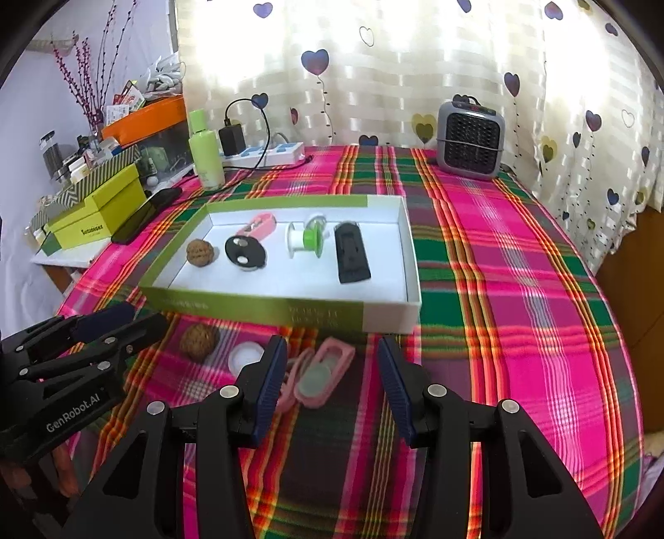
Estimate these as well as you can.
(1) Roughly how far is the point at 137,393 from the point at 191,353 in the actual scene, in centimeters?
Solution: 7.0 centimeters
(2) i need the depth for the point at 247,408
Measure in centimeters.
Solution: 7.2 centimeters
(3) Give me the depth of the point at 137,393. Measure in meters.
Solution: 0.150 meters
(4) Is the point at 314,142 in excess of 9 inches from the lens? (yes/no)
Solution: Yes
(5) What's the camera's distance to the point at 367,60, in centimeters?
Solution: 39.2 centimeters
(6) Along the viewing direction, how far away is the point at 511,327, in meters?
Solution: 0.167 meters
